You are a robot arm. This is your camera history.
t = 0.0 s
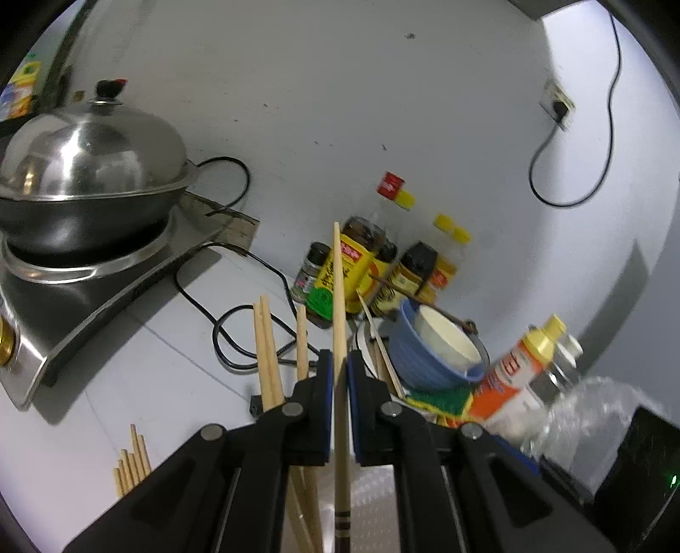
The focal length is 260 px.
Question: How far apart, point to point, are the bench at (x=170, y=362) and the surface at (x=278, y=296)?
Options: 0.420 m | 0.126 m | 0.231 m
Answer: 0.231 m

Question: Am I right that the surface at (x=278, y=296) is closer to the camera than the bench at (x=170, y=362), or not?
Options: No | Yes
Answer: No

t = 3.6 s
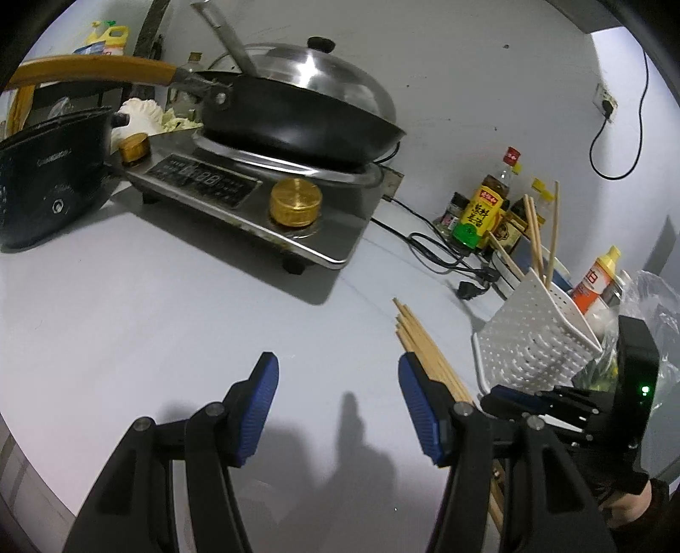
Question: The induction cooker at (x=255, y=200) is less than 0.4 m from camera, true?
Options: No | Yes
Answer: Yes

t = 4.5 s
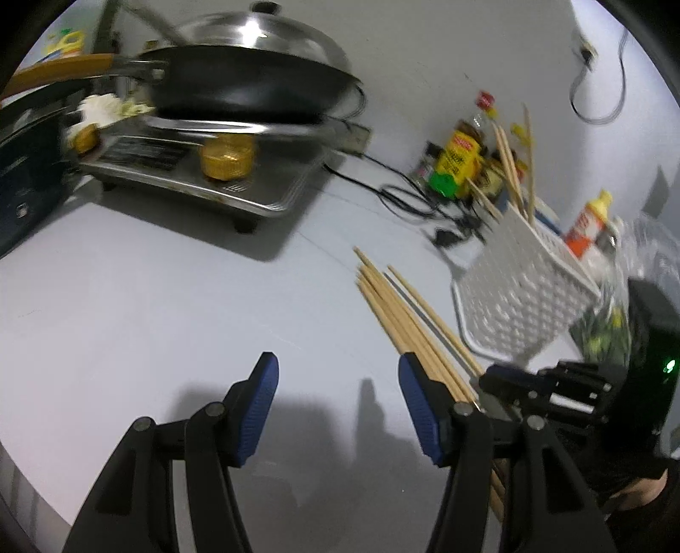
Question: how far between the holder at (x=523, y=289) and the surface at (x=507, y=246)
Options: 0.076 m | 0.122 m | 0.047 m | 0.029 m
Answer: 0.047 m

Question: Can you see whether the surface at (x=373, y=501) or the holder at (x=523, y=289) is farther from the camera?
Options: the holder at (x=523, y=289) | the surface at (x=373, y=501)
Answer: the holder at (x=523, y=289)

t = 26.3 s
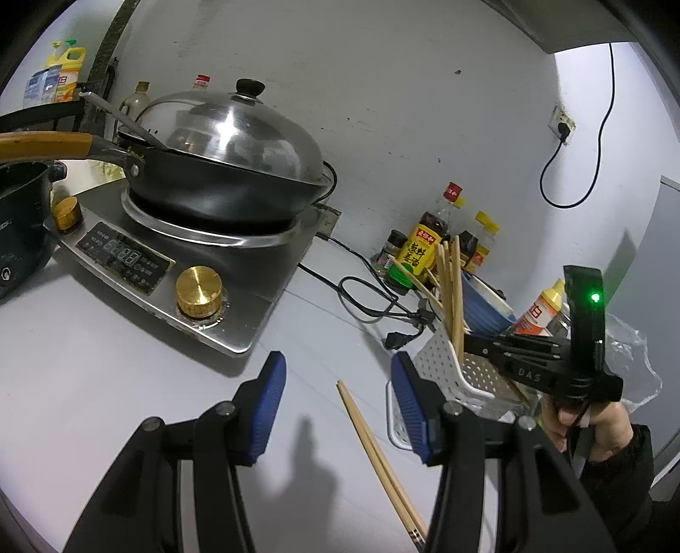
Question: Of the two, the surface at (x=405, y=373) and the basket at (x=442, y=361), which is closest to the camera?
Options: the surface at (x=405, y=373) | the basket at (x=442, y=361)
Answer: the surface at (x=405, y=373)

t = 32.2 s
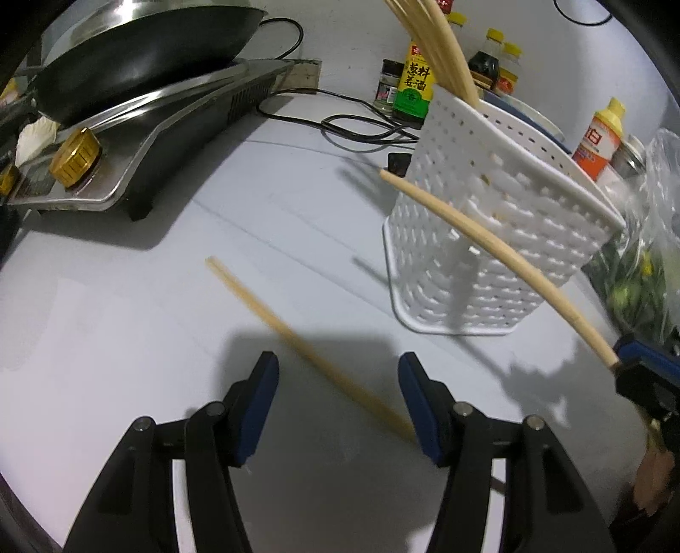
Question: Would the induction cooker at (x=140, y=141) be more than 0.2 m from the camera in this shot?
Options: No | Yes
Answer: No

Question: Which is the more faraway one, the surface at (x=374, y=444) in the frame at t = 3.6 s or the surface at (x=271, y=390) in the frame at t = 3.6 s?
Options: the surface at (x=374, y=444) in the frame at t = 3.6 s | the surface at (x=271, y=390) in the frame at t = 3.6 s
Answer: the surface at (x=374, y=444) in the frame at t = 3.6 s

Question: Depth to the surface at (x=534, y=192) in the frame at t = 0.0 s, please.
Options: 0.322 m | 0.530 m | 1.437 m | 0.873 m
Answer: 0.322 m

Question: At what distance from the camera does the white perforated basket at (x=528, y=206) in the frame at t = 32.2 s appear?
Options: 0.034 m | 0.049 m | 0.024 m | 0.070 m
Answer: 0.070 m

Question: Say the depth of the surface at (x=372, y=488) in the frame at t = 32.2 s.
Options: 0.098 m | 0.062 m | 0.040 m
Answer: 0.098 m

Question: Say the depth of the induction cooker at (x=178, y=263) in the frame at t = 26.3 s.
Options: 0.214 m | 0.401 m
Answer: 0.214 m

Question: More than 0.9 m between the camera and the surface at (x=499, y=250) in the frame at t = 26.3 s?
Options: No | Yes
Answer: No

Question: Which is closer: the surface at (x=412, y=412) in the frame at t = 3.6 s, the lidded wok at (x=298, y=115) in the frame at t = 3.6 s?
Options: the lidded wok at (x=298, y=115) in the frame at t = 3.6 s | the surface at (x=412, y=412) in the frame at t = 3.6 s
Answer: the surface at (x=412, y=412) in the frame at t = 3.6 s

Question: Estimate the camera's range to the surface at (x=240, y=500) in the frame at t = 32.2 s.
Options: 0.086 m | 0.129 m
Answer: 0.086 m

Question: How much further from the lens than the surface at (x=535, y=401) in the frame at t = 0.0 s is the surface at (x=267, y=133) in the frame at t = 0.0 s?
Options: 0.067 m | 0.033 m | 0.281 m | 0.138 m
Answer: 0.138 m

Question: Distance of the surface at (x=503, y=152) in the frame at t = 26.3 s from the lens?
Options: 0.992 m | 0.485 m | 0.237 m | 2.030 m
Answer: 0.485 m

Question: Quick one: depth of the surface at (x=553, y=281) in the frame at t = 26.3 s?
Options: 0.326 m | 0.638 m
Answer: 0.638 m

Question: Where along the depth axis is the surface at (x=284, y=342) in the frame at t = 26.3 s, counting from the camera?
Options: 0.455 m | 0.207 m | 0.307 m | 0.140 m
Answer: 0.307 m

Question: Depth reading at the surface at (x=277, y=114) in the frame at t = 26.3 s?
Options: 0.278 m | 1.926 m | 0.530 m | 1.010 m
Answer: 0.278 m

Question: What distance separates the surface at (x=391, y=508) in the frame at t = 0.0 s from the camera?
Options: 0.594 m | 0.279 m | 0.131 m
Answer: 0.131 m

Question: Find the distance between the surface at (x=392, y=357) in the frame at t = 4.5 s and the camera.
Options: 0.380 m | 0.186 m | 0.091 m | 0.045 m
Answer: 0.186 m

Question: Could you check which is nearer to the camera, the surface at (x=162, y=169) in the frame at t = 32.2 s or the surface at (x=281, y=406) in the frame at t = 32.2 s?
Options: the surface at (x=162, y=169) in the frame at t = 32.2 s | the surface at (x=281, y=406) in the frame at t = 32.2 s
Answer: the surface at (x=281, y=406) in the frame at t = 32.2 s

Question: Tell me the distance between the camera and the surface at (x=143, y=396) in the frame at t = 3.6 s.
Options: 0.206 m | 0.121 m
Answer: 0.121 m

